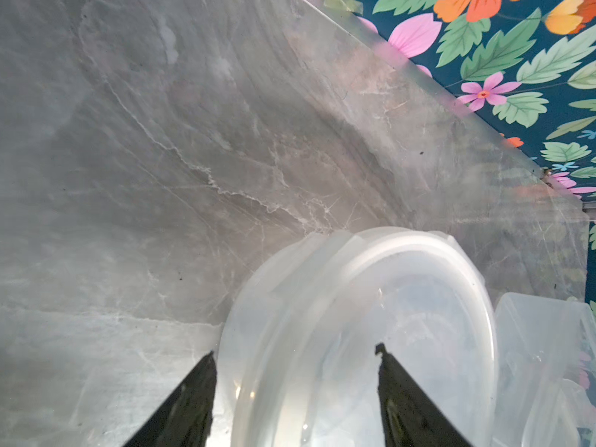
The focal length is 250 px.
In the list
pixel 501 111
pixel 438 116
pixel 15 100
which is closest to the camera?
pixel 15 100

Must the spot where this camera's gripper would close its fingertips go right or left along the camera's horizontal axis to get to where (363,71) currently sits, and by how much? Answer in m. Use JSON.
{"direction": "right", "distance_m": 0.055}

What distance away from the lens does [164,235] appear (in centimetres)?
14.4

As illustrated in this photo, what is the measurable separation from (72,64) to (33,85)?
1.9 centimetres

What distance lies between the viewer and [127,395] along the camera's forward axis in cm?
13.5

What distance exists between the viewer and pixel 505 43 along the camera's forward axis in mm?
230

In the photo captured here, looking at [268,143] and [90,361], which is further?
[268,143]

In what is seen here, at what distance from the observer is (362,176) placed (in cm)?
21.3

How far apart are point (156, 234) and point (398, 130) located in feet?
0.714

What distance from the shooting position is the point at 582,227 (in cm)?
46.8

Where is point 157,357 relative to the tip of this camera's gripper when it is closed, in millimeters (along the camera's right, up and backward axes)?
(-81, -19, -46)

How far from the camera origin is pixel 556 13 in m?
0.201

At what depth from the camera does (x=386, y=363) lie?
0.280ft

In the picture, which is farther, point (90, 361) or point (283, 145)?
point (283, 145)

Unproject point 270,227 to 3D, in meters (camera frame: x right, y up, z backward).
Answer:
(-0.019, -0.003, -0.174)

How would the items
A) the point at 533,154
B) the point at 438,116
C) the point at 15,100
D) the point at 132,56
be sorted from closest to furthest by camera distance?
the point at 15,100, the point at 132,56, the point at 438,116, the point at 533,154

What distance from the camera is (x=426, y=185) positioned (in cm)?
25.2

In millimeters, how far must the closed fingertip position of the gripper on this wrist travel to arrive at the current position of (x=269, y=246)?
89

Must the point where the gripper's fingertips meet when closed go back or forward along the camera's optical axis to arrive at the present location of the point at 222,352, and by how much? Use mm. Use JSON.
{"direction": "forward", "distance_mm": 62}

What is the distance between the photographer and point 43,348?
12.0 cm

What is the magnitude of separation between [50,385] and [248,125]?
0.166 m

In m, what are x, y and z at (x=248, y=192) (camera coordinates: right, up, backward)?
(-0.033, 0.019, -0.167)

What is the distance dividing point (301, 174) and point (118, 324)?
5.47 inches

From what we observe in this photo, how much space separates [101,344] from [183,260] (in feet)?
0.177

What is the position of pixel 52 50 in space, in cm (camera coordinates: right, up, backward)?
(-12.0, 8.0, -12.5)

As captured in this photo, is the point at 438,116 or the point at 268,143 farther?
the point at 438,116

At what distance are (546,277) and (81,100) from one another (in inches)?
22.88
